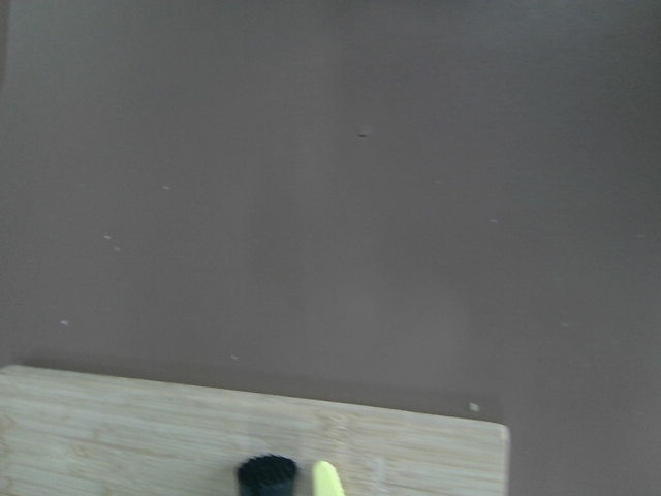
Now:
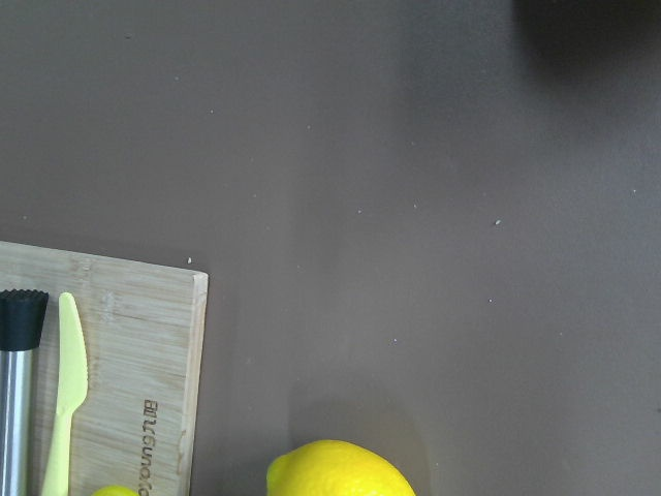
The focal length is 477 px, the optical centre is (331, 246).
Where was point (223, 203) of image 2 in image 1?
[515, 334]
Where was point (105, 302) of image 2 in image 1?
[373, 469]
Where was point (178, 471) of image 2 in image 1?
out of view
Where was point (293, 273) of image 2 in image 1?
[629, 421]
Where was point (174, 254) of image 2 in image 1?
[449, 399]
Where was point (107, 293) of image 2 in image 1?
[375, 458]
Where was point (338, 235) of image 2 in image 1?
out of view
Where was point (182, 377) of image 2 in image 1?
out of view
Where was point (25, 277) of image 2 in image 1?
[255, 438]
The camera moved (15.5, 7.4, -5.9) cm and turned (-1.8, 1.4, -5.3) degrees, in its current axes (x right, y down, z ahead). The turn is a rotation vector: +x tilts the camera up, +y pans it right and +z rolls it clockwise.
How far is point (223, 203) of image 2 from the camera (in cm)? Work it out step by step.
In image 1: (515, 334)
Lens distortion: small
Corrected for the turn = (515, 334) rotated by (1.8, -1.4, 5.3) degrees = (493, 334)
Parallax in x = 493 - 223 = 270 px
Pixels from centre = 493 - 331 = 162 px
Depth = (focal length * move right - pixels from centre * move ahead) / parallax = (477 * 15.5 - 162 * (-5.9)) / 270 = (7393.5 - (-955.8)) / 270 = 8349.3 / 270 = 30.9 cm
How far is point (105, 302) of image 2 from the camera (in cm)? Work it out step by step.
In image 1: (373, 469)
Lens distortion: small
Corrected for the turn = (373, 469) rotated by (1.8, -1.4, 5.3) degrees = (341, 453)
Parallax in x = 341 - 105 = 236 px
Pixels from centre = 341 - 331 = 10 px
Depth = (focal length * move right - pixels from centre * move ahead) / parallax = (477 * 15.5 - 10 * (-5.9)) / 236 = (7393.5 - (-59)) / 236 = 7452.5 / 236 = 31.6 cm
